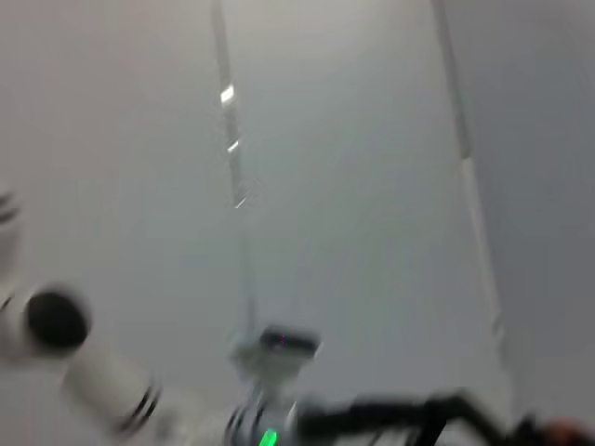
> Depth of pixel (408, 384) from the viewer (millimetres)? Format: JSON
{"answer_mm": 885}
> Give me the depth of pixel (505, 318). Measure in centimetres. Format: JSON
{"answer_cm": 90.4}
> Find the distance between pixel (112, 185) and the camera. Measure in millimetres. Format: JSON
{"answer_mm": 857}
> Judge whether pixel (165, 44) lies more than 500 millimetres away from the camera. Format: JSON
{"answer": true}
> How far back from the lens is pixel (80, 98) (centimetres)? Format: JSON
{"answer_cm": 87.2}
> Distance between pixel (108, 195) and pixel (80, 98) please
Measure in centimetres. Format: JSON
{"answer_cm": 15.8}
